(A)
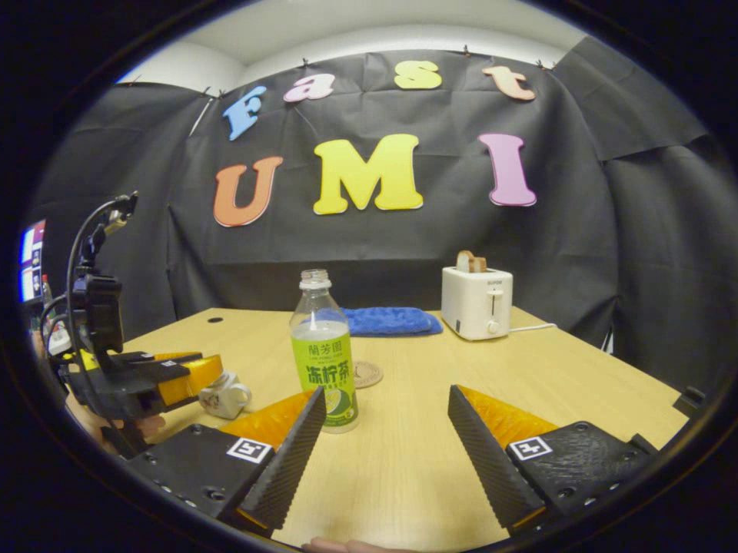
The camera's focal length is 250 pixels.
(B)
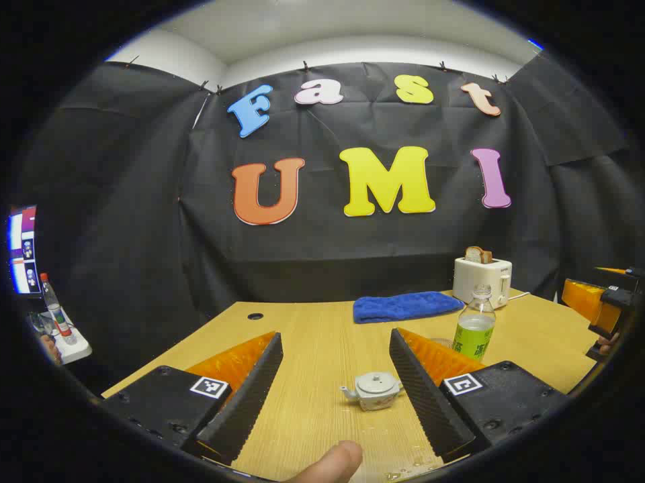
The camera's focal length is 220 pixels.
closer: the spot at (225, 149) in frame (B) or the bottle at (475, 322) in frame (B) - The bottle at (475, 322) in frame (B)
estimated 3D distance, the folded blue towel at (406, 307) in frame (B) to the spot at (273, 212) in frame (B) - 57.2 centimetres
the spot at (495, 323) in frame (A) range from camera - 47.0 centimetres
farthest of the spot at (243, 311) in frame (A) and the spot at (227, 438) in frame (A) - The spot at (243, 311) in frame (A)
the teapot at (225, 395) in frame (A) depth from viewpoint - 23.5 centimetres
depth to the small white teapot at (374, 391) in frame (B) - 18.7 centimetres
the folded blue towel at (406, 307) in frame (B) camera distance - 55.8 centimetres
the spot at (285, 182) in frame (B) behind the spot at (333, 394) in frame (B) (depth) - 49.8 centimetres
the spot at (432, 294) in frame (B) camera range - 60.2 centimetres
